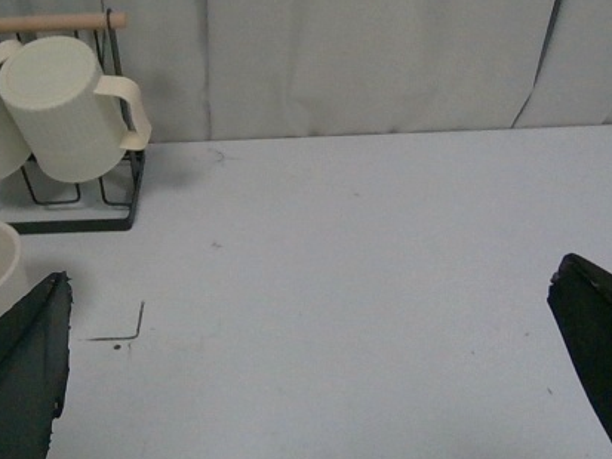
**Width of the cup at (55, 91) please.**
3.4 in

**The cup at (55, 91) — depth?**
16.6 in

